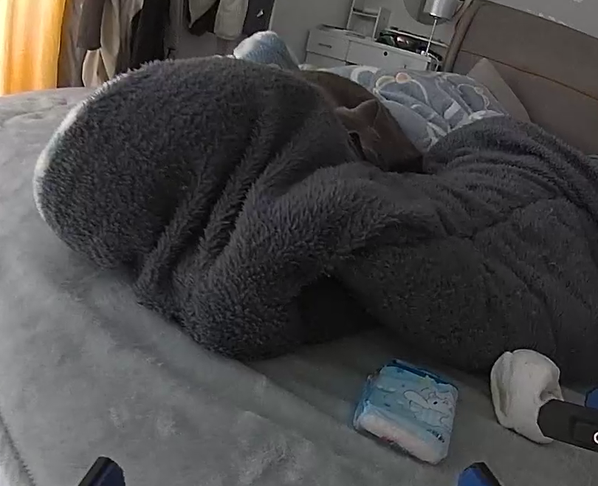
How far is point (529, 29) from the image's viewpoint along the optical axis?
1.748 meters

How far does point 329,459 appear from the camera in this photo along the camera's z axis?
0.716ft

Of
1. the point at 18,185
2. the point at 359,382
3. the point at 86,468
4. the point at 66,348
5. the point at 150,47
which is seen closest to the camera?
the point at 86,468

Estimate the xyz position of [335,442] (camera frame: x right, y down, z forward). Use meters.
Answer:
(0.021, 0.108, 0.231)

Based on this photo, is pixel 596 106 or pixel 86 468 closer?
pixel 86 468

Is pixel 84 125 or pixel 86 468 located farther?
pixel 84 125

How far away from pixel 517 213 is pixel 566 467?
240mm

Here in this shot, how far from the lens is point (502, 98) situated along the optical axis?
1.587 m

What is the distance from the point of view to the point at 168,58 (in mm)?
1702

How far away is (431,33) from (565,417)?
239.2 centimetres

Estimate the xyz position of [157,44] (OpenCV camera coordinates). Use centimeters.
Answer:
(-53.4, -80.3, 161.2)

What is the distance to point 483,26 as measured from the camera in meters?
1.869

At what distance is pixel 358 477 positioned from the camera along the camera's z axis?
211mm

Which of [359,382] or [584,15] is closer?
[359,382]

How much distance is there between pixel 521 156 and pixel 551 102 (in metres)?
1.477

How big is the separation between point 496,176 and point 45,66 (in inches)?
66.78

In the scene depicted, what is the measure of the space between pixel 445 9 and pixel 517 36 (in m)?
0.375

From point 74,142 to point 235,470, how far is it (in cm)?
22.2

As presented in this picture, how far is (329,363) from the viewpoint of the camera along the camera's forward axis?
301 mm

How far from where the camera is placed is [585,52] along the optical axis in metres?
1.578

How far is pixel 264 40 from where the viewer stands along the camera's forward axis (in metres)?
0.617

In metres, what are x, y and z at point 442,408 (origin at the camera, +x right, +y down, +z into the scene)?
(0.090, 0.099, 0.257)

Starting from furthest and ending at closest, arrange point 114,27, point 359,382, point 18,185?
1. point 114,27
2. point 18,185
3. point 359,382
